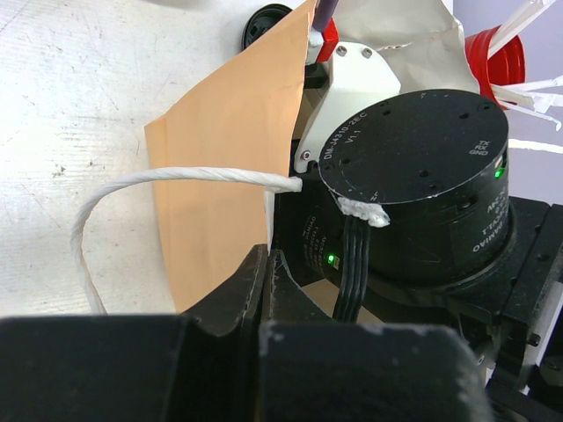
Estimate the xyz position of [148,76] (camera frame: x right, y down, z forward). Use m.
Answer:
(-0.131, -0.138, 0.343)

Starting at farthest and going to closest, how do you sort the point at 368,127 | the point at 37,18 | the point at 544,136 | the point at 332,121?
the point at 544,136
the point at 37,18
the point at 332,121
the point at 368,127

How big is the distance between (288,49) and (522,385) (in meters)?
0.15

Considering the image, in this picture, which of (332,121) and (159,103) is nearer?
(332,121)

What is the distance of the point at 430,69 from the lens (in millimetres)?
201

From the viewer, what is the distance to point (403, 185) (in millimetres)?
101

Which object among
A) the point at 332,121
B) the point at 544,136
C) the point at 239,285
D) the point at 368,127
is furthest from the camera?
the point at 544,136

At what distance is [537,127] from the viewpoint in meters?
0.57

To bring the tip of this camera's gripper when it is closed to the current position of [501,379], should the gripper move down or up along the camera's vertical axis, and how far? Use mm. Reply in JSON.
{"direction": "down", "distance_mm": 37}

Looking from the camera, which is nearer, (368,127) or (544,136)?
(368,127)

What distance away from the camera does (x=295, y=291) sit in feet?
0.31

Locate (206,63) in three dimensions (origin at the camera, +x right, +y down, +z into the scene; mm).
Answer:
(-80, -165, 376)

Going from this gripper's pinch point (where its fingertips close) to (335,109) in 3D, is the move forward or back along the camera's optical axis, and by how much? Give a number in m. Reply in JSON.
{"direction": "forward", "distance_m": 0.036}

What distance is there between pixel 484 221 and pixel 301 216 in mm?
108

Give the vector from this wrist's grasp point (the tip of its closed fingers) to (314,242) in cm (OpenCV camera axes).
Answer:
(2.4, -0.2, 4.1)

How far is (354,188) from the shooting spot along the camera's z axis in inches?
4.24

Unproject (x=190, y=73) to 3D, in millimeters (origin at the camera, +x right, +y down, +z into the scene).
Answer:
(-95, -151, 367)

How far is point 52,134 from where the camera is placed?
0.989 feet

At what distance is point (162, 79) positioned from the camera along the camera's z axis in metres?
0.35

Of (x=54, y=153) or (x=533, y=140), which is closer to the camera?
(x=54, y=153)

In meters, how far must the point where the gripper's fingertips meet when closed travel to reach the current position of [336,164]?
0.05

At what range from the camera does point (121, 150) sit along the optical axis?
0.33m

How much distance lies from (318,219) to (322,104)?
0.06 meters

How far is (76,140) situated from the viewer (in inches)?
12.28

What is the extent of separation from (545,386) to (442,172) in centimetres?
7.5

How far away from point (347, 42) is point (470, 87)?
0.252 ft

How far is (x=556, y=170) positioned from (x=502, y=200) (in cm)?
58.7
